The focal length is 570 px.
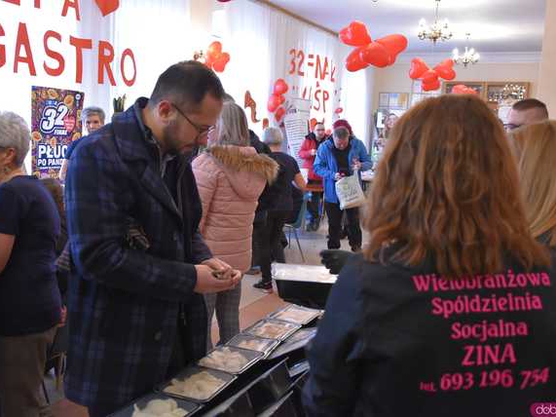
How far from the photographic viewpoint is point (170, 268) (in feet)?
4.65

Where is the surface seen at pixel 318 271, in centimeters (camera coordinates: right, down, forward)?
(15, 23, 212)

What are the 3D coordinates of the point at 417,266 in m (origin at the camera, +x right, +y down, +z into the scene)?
(0.22, 0.09, 0.88)

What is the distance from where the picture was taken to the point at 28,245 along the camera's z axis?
6.39 ft

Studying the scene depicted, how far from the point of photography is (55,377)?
310cm

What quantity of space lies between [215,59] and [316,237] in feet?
9.09

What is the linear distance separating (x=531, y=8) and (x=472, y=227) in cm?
821

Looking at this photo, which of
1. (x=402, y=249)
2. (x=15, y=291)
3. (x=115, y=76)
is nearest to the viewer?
(x=402, y=249)

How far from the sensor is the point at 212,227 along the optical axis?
261cm

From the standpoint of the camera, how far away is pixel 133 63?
18.6ft

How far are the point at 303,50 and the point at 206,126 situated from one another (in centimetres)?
847

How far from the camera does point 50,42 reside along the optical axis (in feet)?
15.3

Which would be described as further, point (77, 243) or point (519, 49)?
point (519, 49)

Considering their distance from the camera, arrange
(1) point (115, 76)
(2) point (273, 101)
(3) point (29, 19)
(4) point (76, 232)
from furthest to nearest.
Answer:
(2) point (273, 101)
(1) point (115, 76)
(3) point (29, 19)
(4) point (76, 232)

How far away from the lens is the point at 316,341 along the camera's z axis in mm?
954

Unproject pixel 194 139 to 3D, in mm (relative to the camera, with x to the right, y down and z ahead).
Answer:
(-228, -187, 1533)

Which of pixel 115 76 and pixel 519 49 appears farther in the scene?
pixel 519 49

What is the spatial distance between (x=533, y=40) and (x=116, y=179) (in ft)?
35.8

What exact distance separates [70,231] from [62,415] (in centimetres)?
168

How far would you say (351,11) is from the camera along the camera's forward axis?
8.72 metres

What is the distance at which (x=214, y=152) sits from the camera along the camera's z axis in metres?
2.53

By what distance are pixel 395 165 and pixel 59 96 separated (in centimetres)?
442

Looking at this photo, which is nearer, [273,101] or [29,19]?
[29,19]
